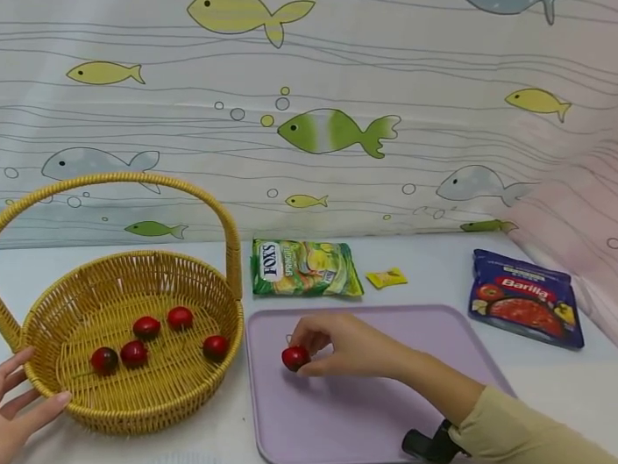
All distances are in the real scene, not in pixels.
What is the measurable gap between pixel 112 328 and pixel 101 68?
36.8cm

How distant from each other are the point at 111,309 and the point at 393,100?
502 millimetres

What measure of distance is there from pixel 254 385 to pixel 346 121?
0.409 meters

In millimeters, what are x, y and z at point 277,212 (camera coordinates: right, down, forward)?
(-51, -35, 663)

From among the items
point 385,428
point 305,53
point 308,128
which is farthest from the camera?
point 308,128

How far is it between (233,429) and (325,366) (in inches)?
5.03

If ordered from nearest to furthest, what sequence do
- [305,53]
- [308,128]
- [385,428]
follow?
1. [385,428]
2. [305,53]
3. [308,128]

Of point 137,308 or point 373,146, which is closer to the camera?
point 137,308

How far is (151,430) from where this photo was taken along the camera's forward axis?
1.359ft

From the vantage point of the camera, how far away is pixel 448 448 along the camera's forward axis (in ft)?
1.346

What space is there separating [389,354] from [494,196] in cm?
43.5

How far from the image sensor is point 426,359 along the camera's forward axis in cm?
42.2

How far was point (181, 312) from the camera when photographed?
1.705 ft

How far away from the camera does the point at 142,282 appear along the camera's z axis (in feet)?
1.819

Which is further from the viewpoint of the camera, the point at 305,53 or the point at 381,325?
the point at 381,325

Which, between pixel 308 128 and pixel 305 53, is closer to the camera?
pixel 305 53

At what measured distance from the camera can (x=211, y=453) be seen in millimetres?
418

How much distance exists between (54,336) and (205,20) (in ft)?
1.534

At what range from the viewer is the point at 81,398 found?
42.4cm

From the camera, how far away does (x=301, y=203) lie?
659 mm

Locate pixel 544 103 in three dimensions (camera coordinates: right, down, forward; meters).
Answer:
(0.310, -0.192, 0.634)

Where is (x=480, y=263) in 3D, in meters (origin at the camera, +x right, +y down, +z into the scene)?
(0.264, 0.057, 0.723)

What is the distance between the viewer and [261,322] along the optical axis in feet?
1.822
